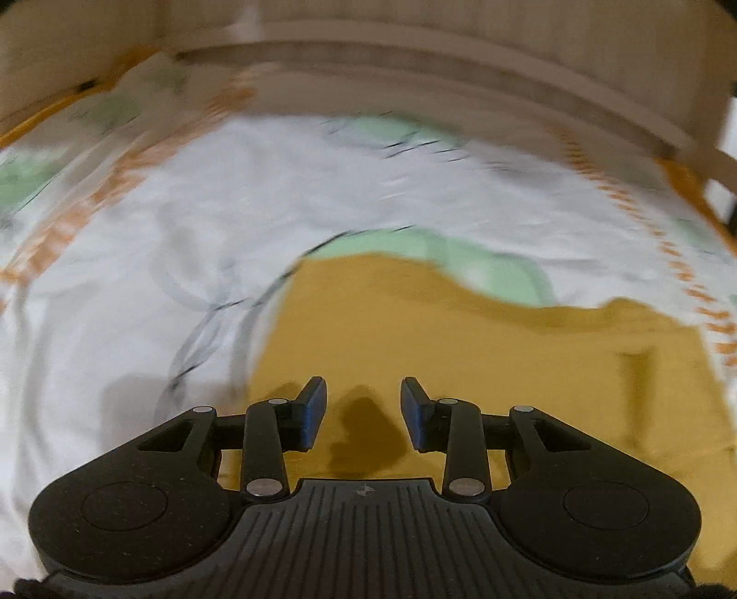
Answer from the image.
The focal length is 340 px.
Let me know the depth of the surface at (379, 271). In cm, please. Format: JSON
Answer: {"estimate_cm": 24.9}
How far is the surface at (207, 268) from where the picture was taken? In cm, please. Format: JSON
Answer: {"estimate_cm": 24.2}
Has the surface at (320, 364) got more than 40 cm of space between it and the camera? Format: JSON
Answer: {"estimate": false}
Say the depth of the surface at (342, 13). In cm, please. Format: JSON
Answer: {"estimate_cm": 65.4}
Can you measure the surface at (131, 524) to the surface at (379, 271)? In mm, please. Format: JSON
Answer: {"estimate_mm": 224}
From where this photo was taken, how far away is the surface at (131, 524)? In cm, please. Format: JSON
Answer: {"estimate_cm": 4.1}
